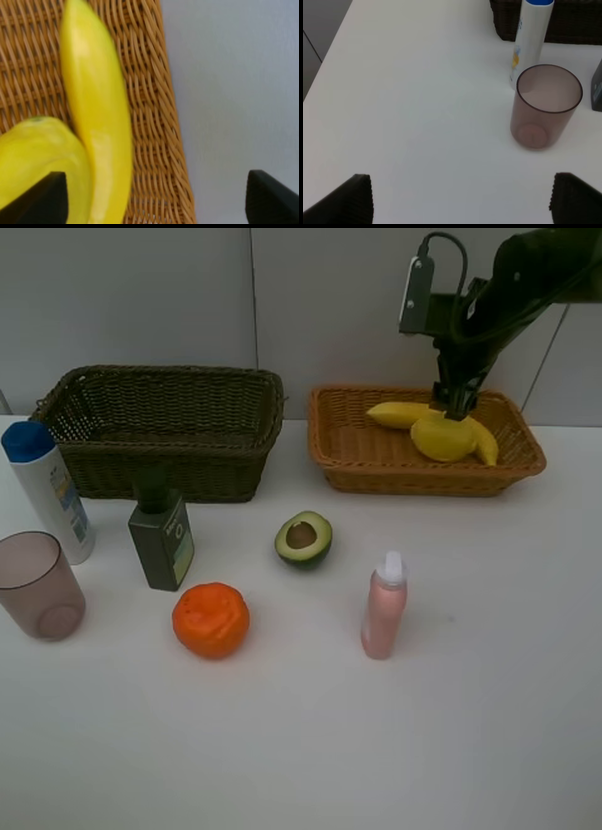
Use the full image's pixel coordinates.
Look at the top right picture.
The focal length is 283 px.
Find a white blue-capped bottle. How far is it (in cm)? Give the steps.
Location: (532, 37)
Opposite edges: (515, 41), (542, 46)
Size in pixels = √((542 − 515)² + (46 − 41)²) = 27 px
Real size ≈ 3.7 cm
Distance from the camera = focal length × real size / size in pixels = 283 × 3.7 / 27 = 38.8 cm
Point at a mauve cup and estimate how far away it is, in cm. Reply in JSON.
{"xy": [546, 107], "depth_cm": 37.7}
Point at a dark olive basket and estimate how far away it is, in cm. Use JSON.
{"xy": [564, 23], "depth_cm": 46.1}
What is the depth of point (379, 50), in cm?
51.3
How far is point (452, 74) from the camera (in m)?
0.468
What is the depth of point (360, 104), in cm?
44.3
